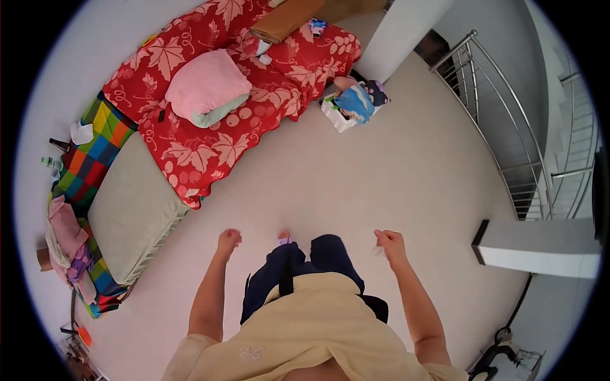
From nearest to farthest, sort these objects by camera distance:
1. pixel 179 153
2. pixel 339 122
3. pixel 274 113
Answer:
pixel 179 153 → pixel 274 113 → pixel 339 122

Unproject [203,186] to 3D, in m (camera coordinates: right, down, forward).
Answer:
(-0.627, -0.057, 1.021)

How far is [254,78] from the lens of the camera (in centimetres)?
97.9

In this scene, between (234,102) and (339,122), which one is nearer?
(234,102)

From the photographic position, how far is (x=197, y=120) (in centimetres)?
76.9

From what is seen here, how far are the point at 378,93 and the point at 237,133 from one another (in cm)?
99.1

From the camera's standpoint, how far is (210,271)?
1.296ft

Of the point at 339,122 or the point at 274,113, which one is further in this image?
the point at 339,122

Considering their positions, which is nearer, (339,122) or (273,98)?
(273,98)

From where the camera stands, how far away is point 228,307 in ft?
4.037

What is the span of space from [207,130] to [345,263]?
948 mm

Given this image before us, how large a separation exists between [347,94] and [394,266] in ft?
3.735

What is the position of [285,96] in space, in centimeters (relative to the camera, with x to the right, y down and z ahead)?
(-14.3, -57.2, 100.1)

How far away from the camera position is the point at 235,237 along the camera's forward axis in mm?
561

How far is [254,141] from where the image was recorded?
1.135 meters

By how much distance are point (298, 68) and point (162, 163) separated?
949mm

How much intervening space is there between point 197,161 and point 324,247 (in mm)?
773

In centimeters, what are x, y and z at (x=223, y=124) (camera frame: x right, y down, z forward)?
(-47.0, -39.1, 93.1)

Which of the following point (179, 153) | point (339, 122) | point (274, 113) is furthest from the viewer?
point (339, 122)

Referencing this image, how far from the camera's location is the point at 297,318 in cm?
27.0

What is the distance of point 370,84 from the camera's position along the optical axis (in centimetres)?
122.7

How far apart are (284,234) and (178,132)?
3.144ft

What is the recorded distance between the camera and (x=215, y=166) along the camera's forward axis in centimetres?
96.9
